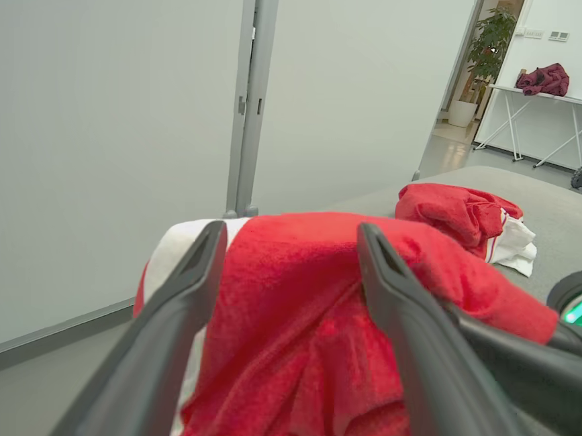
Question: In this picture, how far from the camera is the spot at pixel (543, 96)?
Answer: About 126 inches.

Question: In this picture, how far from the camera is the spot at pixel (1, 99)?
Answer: About 16 inches.

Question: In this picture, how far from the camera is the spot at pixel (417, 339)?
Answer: About 3 inches.

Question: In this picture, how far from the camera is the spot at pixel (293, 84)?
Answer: About 29 inches.

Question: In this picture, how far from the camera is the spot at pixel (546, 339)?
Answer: About 4 inches.

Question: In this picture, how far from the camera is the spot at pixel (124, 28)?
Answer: About 18 inches.

